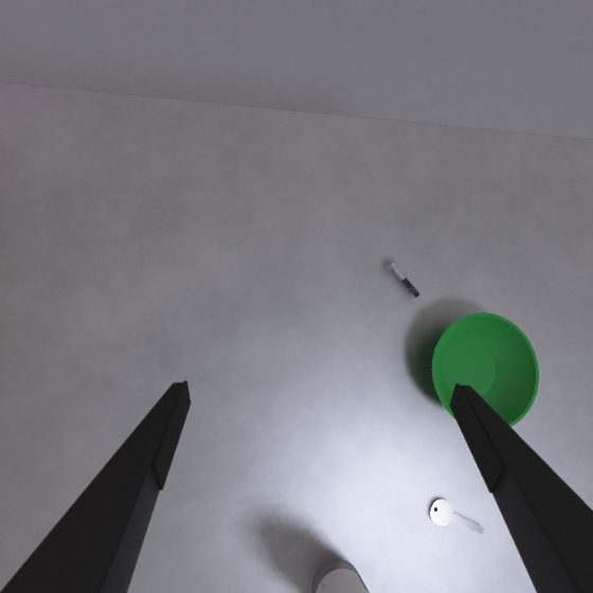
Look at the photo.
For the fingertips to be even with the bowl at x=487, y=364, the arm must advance 18.6 centimetres.
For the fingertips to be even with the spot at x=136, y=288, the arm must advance 18.5 centimetres.
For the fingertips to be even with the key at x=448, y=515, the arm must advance 10.0 centimetres.
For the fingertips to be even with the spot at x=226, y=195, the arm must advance 24.9 centimetres.
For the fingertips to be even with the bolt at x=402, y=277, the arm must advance 22.0 centimetres.
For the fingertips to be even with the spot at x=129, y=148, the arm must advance 26.0 centimetres.
